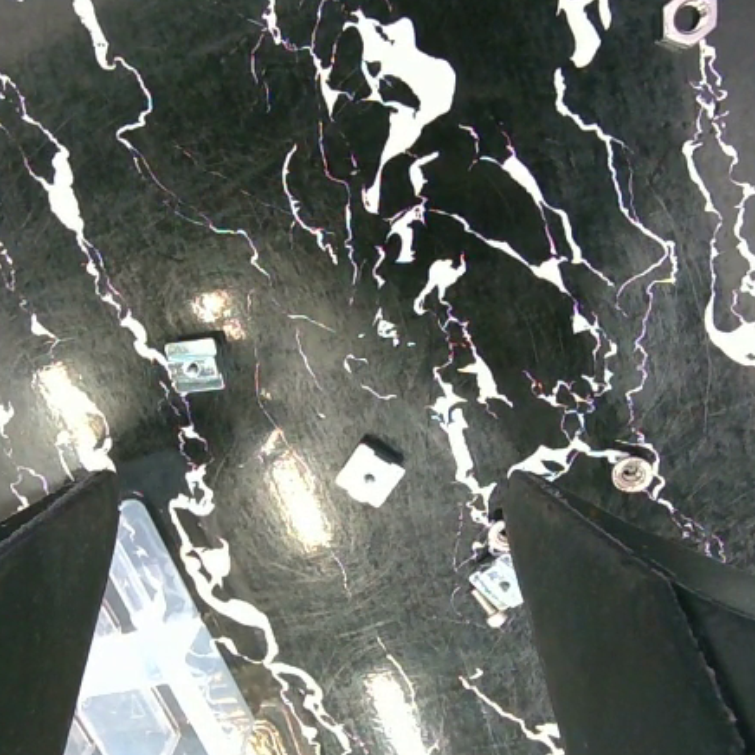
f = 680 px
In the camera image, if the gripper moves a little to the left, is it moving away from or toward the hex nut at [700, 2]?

away from

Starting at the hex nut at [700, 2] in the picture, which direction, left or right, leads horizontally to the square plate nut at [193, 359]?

left

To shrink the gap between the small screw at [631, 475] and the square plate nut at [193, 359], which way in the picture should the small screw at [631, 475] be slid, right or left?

left

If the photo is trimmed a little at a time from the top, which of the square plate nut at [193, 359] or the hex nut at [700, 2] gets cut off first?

the hex nut

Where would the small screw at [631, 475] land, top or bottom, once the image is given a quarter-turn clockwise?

bottom

